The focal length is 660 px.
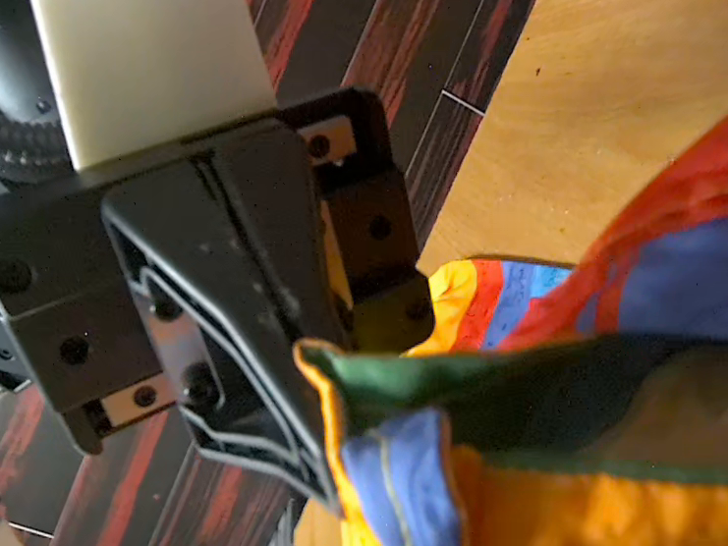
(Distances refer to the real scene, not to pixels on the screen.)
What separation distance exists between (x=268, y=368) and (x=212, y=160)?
56 millimetres

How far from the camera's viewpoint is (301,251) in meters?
0.126

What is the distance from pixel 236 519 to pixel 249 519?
0.055ft

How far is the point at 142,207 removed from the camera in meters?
0.138

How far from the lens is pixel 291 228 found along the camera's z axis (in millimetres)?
131

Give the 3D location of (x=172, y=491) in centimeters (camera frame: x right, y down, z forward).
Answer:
(-24.5, 26.6, 86.7)

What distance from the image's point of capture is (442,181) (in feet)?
2.694

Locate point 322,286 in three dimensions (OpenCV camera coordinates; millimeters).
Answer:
(-7, 2, 122)

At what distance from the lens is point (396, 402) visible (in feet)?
0.313

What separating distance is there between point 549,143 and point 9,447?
71.6 cm

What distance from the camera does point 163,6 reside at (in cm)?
13.8

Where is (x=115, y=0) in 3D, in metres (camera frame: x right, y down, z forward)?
(-0.048, -0.049, 0.133)

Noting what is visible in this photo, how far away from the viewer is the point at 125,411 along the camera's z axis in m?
0.179

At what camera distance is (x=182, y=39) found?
5.62 inches

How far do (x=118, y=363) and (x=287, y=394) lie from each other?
0.075 meters

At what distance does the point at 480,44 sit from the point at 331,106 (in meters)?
0.663

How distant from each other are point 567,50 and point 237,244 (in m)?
0.493

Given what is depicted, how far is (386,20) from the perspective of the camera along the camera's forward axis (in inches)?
30.40
